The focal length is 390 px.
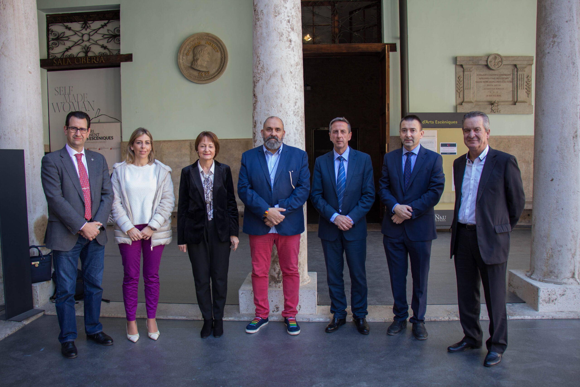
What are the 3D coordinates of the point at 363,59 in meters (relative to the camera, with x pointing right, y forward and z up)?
(2.71, 14.28, 4.95)

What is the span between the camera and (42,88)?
8.66 m

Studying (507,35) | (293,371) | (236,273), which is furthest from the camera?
(507,35)

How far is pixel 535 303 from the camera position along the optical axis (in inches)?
138

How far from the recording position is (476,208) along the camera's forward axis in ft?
8.85

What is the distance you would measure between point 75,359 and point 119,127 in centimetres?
667

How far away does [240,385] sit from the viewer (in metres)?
2.46

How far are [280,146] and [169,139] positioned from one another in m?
5.71

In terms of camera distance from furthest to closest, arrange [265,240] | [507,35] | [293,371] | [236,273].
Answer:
[507,35], [236,273], [265,240], [293,371]

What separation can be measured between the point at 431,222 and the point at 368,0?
265 inches

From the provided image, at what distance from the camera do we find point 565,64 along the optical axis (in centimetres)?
346

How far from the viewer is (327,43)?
839 cm

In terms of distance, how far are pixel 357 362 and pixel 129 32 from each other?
322 inches

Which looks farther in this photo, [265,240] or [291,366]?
[265,240]

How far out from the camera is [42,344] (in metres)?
3.10

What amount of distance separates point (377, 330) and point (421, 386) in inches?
32.2

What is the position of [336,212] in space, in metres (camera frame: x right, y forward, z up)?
(0.38, 3.15, -0.16)

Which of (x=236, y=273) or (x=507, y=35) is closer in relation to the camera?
(x=236, y=273)

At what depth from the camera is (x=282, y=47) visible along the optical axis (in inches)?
139

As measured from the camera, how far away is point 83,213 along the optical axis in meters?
2.98

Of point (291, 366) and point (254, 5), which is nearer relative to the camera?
point (291, 366)

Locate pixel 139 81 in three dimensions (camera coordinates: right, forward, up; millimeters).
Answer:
(-3209, 8266, 2388)

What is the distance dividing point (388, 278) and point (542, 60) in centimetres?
278
